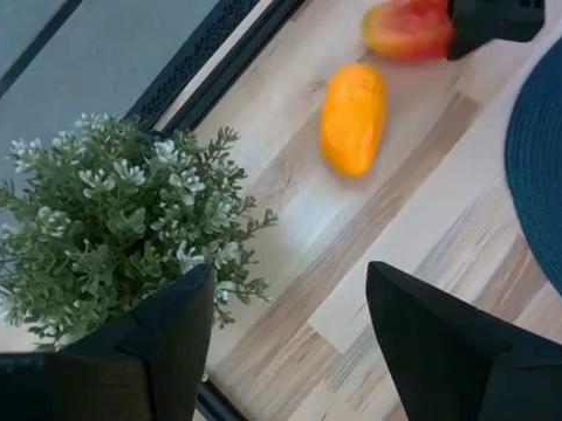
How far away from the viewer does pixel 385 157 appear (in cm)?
38.5

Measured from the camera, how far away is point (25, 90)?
1.558m

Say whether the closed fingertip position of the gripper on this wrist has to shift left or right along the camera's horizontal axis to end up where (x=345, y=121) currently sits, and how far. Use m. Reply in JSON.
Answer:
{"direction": "right", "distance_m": 0.056}

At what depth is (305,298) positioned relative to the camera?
368mm

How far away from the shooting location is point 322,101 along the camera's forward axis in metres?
0.407

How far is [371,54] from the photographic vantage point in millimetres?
410

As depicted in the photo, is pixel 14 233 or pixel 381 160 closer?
pixel 14 233

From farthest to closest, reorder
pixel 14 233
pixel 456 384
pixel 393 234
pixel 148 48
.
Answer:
pixel 148 48 > pixel 393 234 > pixel 14 233 > pixel 456 384

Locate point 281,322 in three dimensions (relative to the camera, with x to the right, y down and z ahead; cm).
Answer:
(0.0, 10.8, 36.7)

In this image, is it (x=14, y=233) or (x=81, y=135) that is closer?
(x=14, y=233)

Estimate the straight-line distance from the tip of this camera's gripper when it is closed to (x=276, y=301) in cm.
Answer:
27.1

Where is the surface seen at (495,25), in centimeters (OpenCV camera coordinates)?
(14.8, -12.8, 27.2)

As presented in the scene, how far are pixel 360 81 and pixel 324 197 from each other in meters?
0.114

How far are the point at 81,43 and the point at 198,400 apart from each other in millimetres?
1689

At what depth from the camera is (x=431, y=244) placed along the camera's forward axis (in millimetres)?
362

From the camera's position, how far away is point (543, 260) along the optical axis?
1.128 ft

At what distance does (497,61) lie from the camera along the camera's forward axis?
38.9 centimetres

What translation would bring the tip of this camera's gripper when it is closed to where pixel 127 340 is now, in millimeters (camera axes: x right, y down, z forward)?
(-28, 2, -49)

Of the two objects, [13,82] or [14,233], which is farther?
[13,82]

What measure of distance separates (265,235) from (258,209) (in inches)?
1.11

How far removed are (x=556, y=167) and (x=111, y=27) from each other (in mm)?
1696

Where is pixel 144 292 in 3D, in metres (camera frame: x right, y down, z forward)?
(-0.080, 0.048, 0.216)

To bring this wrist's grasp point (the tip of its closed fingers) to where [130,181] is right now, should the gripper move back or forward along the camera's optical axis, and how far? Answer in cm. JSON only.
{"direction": "forward", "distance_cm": 8.5}

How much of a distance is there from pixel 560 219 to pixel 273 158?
0.267m

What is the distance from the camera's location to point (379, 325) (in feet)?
0.323

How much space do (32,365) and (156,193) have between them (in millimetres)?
194

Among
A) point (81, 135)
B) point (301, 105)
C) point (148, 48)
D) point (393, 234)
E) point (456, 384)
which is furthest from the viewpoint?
point (148, 48)
